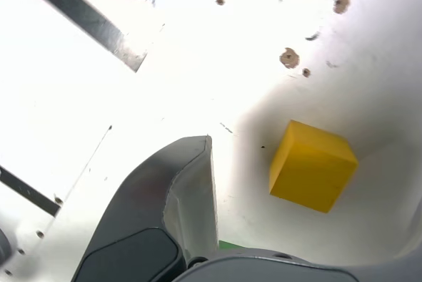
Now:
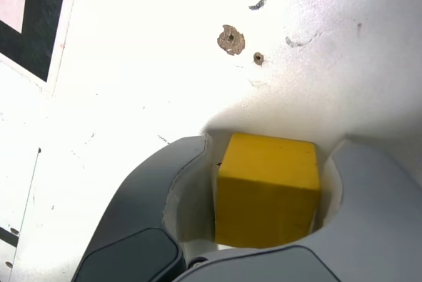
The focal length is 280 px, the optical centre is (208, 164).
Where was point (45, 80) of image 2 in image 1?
[135, 71]
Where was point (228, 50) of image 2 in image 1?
[286, 64]
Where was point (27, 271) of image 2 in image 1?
[58, 241]
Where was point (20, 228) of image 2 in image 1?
[65, 198]
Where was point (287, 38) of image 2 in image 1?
[327, 61]
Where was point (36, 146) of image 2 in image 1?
[106, 123]
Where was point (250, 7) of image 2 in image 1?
[306, 38]
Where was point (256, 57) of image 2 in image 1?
[304, 71]
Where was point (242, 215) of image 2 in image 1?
[291, 176]
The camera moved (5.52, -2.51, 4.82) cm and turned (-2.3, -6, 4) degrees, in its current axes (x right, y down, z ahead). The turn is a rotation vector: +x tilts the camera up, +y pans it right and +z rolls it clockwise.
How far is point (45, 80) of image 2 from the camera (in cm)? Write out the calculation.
In image 1: (135, 71)
Lens distortion: small
With the camera's turn undone = (135, 71) rotated by (2.3, 6, -4) degrees = (158, 65)
Parallax in x = 158 − 45 = 113 px
Pixels from centre = 158 − 208 = -50 px
Depth = (focal length × move right − pixels from centre × move ahead) / parallax = (280 × 5.52 − (-50) × 4.82) / 113 = (1545.6 − (-241)) / 113 = 1786.6 / 113 = 15.8 cm
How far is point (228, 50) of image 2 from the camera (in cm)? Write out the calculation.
In image 1: (286, 64)
Lens distortion: small
With the camera's turn undone = (286, 64) rotated by (2.3, 6, -4) degrees = (312, 41)
Parallax in x = 312 − 228 = 84 px
Pixels from centre = 312 − 208 = 104 px
Depth = (focal length × move right − pixels from centre × move ahead) / parallax = (280 × 5.52 − 104 × 4.82) / 84 = (1545.6 − 501.28) / 84 = 1044.32 / 84 = 12.4 cm
